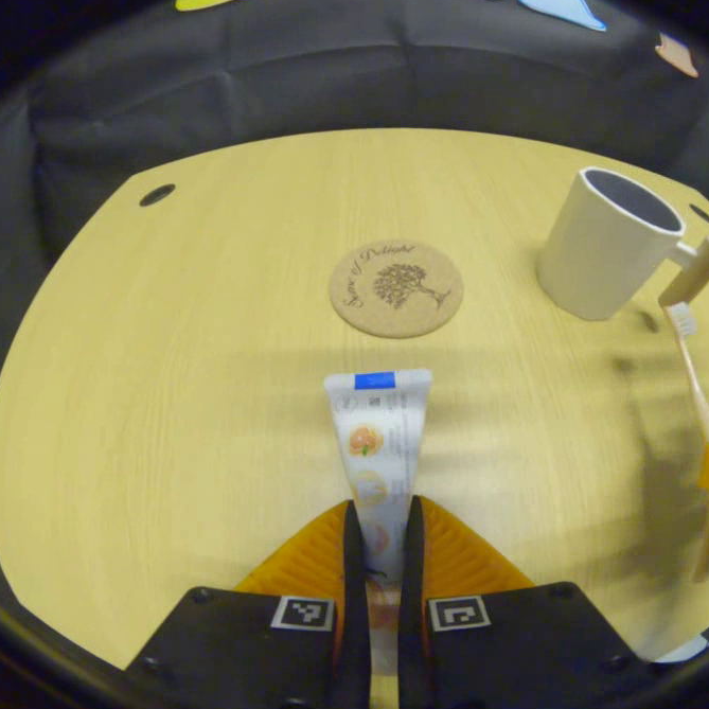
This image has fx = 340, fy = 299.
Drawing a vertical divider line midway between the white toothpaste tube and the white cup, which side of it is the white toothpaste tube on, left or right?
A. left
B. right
A. left
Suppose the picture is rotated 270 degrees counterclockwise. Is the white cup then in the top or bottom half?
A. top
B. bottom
B. bottom
